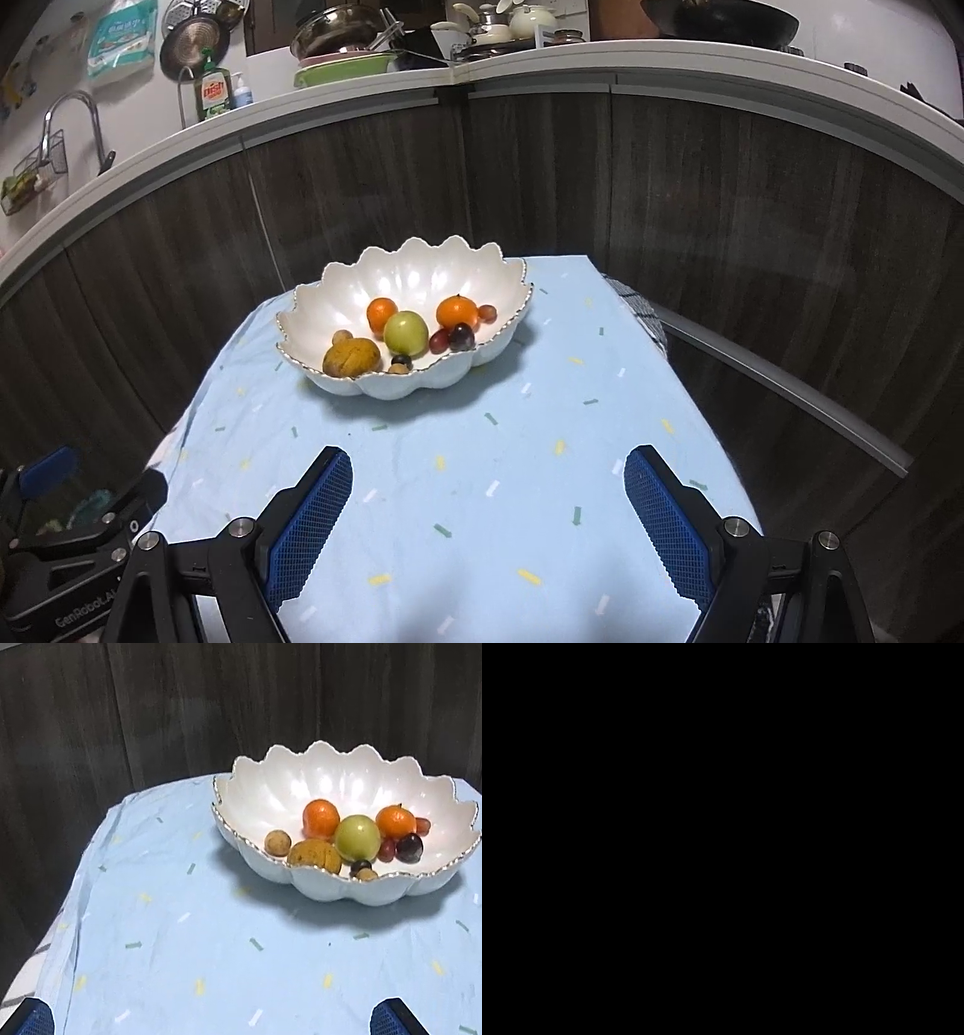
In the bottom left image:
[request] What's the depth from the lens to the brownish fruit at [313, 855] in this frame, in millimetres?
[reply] 324 millimetres
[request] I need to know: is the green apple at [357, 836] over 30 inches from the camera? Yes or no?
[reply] no
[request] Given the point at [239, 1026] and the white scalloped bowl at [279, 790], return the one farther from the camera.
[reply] the white scalloped bowl at [279, 790]
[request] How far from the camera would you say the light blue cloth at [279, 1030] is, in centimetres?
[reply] 23.7 centimetres
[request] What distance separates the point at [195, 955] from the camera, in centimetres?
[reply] 29.8 centimetres
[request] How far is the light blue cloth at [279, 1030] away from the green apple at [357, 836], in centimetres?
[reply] 20.1 centimetres
